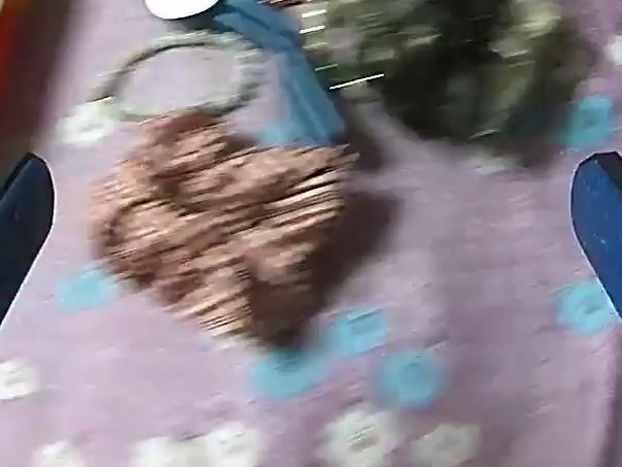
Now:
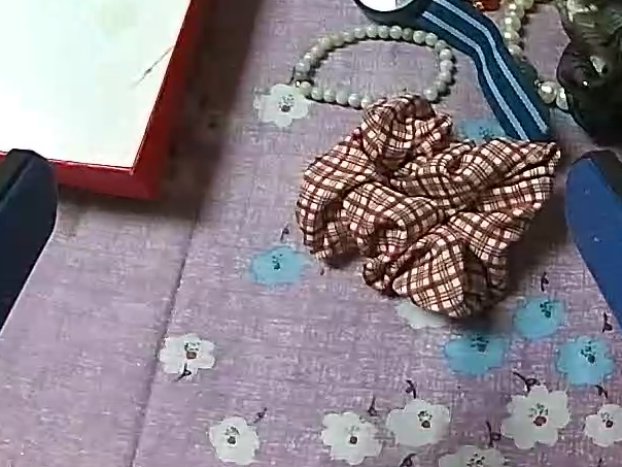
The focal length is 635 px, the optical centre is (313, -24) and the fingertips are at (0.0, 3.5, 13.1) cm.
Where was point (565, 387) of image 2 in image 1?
[392, 406]
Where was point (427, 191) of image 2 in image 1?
[209, 206]
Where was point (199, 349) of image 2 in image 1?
[20, 376]
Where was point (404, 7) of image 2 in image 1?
[200, 12]
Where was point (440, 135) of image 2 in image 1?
[223, 145]
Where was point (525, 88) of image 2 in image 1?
[324, 85]
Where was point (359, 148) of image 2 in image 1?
[145, 165]
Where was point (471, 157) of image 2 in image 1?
[252, 166]
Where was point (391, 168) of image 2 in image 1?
[174, 184]
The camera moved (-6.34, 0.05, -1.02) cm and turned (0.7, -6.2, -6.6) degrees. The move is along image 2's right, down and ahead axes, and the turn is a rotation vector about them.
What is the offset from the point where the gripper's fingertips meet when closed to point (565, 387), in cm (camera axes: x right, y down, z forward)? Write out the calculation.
Same point in image 1: (392, 406)
Lens distortion: too large to triangulate
Depth ≈ 18.0 cm
Right of the camera ≈ 9.1 cm
Down from the camera ≈ 14.8 cm
Offset = (right, down, depth) − fingertips = (9.1, 14.8, 18.0) − (0.0, 3.5, 13.1) = (9.1, 11.3, 4.9) cm
Between the fingers? no
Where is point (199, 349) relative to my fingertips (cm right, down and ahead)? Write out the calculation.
Same point in image 1: (20, 376)
Lens distortion: too large to triangulate
Depth ≈ 20.6 cm
Right of the camera ≈ -4.3 cm
Down from the camera ≈ 14.0 cm
Offset = (right, down, depth) − fingertips = (-4.3, 14.0, 20.6) − (0.0, 3.5, 13.1) = (-4.3, 10.5, 7.5) cm
Between the fingers? no
